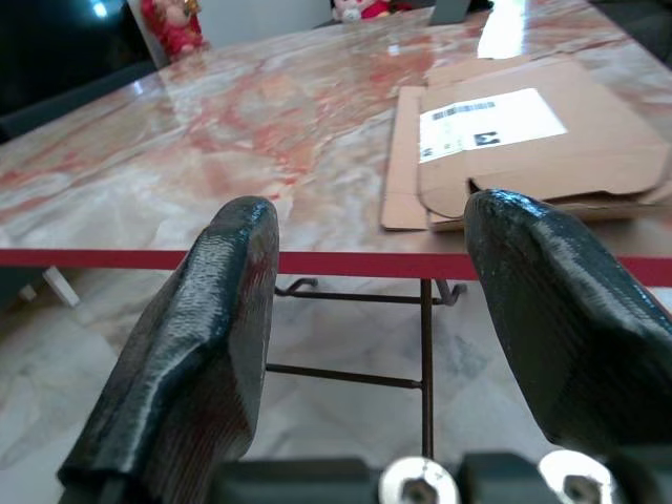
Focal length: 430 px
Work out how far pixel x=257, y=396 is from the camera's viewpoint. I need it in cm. The estimated depth of pixel x=257, y=396 from the camera is 7.1 centimeters.
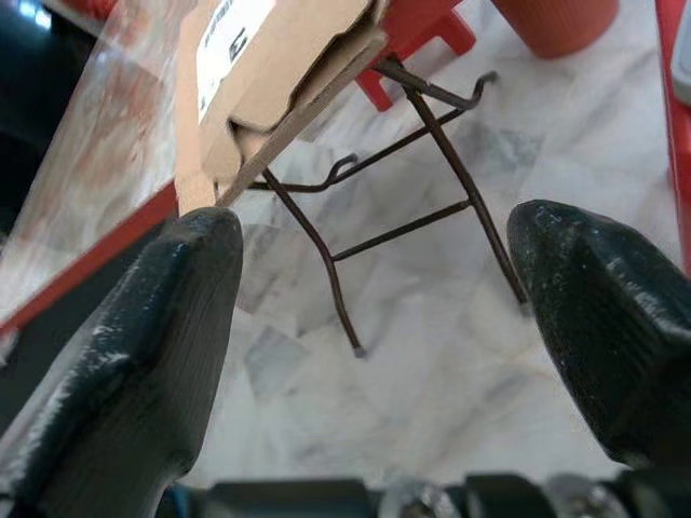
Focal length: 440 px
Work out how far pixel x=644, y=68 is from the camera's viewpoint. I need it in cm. The estimated depth of pixel x=644, y=68 from the camera is 86.6 centimeters.
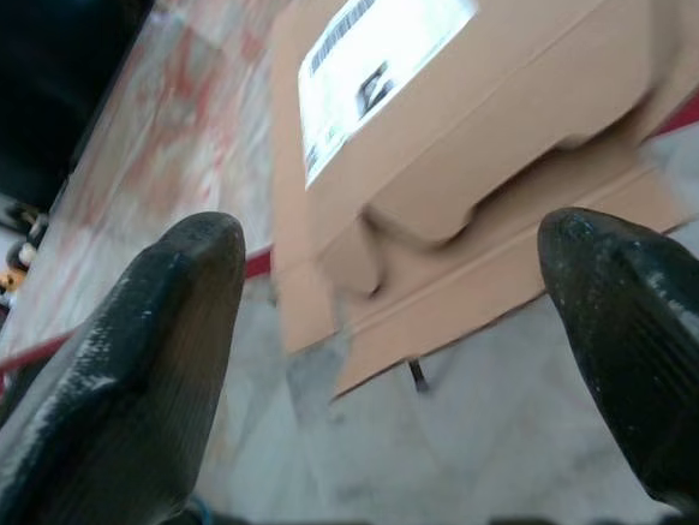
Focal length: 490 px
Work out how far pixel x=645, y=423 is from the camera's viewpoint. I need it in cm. The estimated depth of pixel x=645, y=423 from the camera is 6.7 centimeters.
